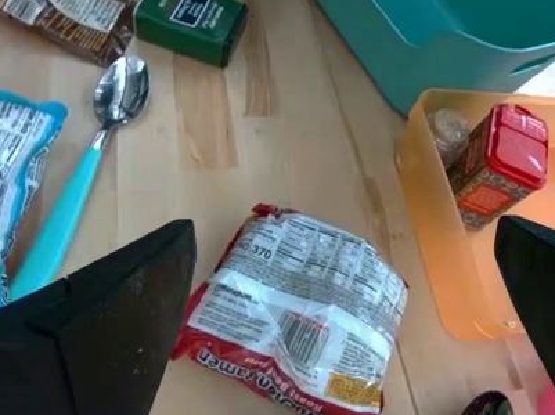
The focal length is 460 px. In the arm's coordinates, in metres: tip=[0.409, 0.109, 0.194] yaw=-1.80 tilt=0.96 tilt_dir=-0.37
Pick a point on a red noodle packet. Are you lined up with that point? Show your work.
Red noodle packet: pixel (295, 307)
Going straight down, the gripper lands at: (270, 369)
Gap right in the picture ≈ 0.011 m
Gap up in the picture ≈ 0.032 m
Picture right, in the arm's axes = (cos(yaw), sin(yaw)) = (cos(-1.80), sin(-1.80)) = (-0.227, -0.974)
Picture up, in the arm's axes = (-sin(yaw), cos(yaw)) = (0.974, -0.227)
Move = gap right * picture right + gap up * picture up = 0.011 * (-0.227, -0.974) + 0.032 * (0.974, -0.227) = (0.029, -0.018) m
Target = tip + move = (0.409, 0.109) + (0.029, -0.018) = (0.438, 0.091) m
Length of the move = sqrt(0.029^2 + (-0.018)^2) = 0.034 m
Lined up (within 0.02 m)? 0.034 >= 0.02, so no
